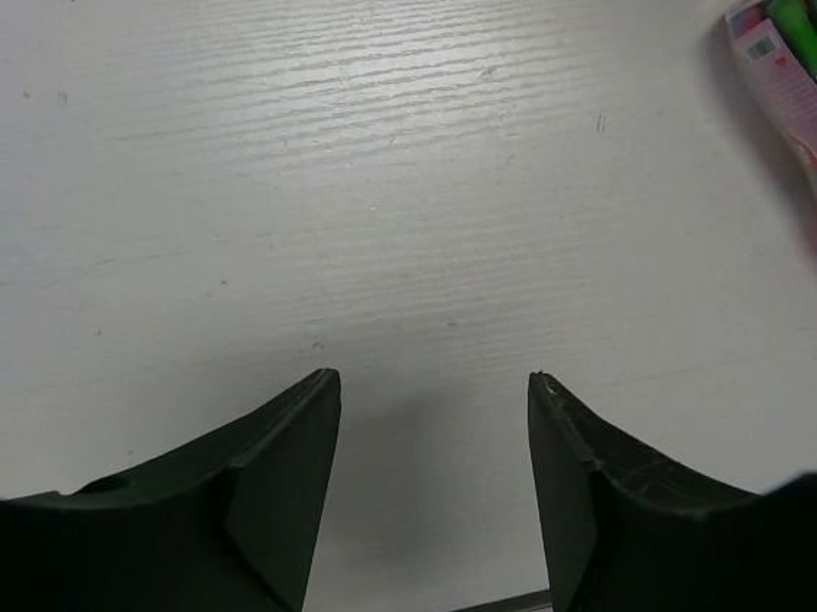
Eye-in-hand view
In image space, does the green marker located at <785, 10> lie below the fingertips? no
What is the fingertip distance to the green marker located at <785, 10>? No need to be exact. 0.17 metres
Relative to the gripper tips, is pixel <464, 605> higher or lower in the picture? lower
